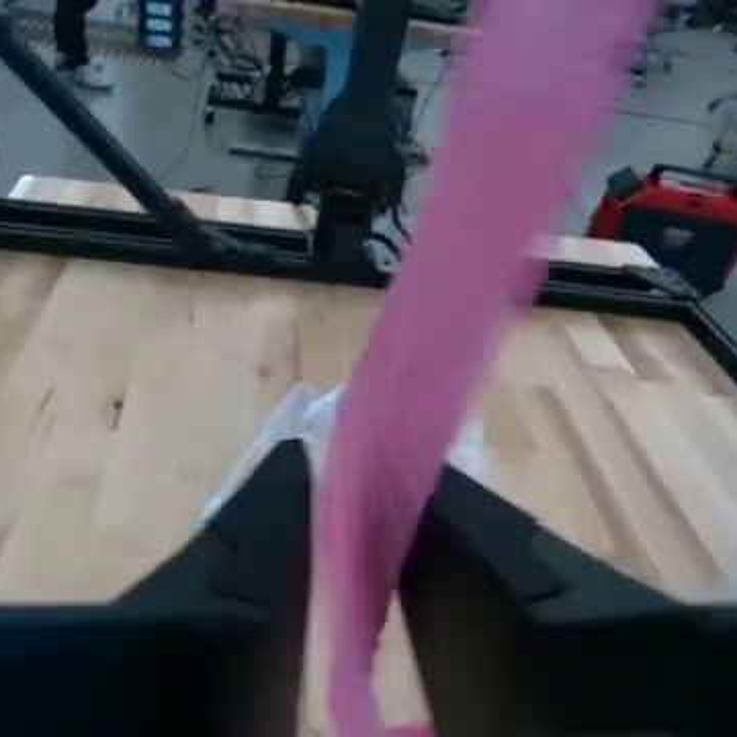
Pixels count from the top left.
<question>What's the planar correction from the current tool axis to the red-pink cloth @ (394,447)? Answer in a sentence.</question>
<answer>Centering the claw on the red-pink cloth means moving it 4 mm right and 14 mm up.</answer>
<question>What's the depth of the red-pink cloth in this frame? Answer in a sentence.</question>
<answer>From the viewpoint of this photo, the red-pink cloth is 90 mm away.</answer>
